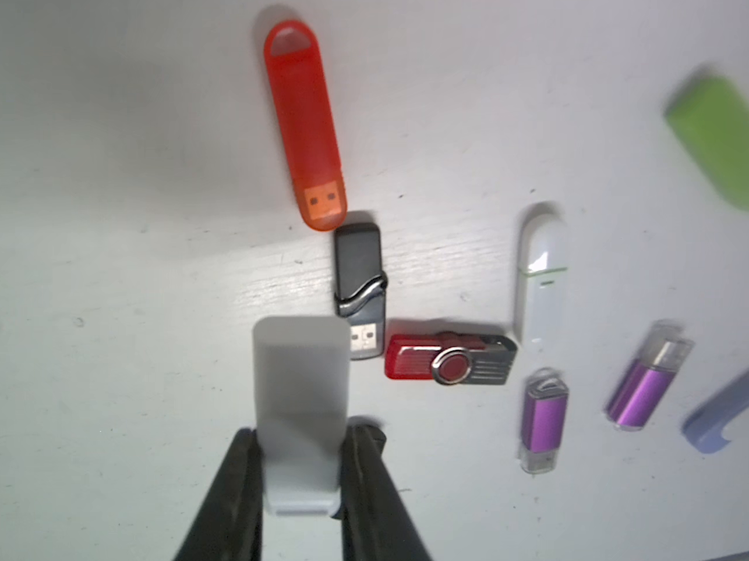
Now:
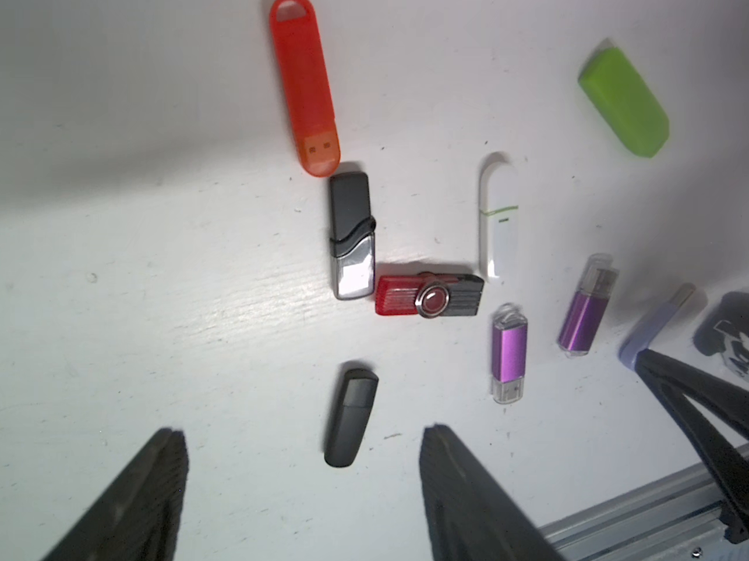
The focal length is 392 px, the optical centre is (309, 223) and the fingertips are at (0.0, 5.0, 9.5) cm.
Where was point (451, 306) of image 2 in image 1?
[474, 375]
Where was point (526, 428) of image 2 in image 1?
[558, 494]
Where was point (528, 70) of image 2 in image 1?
[594, 104]
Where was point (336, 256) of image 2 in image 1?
[341, 315]
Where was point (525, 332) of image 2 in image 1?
[564, 402]
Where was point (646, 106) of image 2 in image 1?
out of view
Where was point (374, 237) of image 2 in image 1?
[385, 295]
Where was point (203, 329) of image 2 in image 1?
[195, 376]
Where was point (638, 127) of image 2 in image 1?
[742, 176]
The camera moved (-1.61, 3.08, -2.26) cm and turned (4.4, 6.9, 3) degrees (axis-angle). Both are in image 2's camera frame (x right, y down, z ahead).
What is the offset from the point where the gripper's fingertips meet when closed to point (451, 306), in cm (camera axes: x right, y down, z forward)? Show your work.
In image 1: (474, 375)
Lens distortion: small
With the camera's turn undone = (474, 375) rotated by (-4.4, -6.9, -3) degrees = (433, 396)
Shift in y = 396 - 306 = 90 px
Pixels from centre = 396 - 223 = 173 px
Depth = (focal length · move down - pixels from centre · move ahead) / shift = (392 · 3.08 - 173 · (-2.26)) / 90 = (1207.36 - (-390.98)) / 90 = 1598.34 / 90 = 17.8 cm
Right of the camera ≈ 6.5 cm
Down from the camera ≈ 3.5 cm
Offset = (right, down, depth) - fingertips = (6.5, 3.5, 17.8) - (0.0, 5.0, 9.5) = (6.5, -1.5, 8.3) cm
Between the fingers? no
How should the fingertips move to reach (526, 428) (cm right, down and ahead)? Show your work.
In image 1: (558, 494)
Lens distortion: small
With the camera's turn undone = (558, 494) rotated by (-4.4, -6.9, -3) degrees = (521, 507)
Shift in y = 507 - 428 = 79 px
Pixels from centre = 507 - 223 = 284 px
Depth = (focal length · move down - pixels from centre · move ahead) / shift = (392 · 3.08 - 284 · (-2.26)) / 79 = (1207.36 - (-641.84)) / 79 = 1849.2 / 79 = 23.4 cm
Right of the camera ≈ 13.0 cm
Down from the camera ≈ 11.5 cm
Offset = (right, down, depth) - fingertips = (13.0, 11.5, 23.4) - (0.0, 5.0, 9.5) = (13.0, 6.5, 13.9) cm
Between the fingers? no
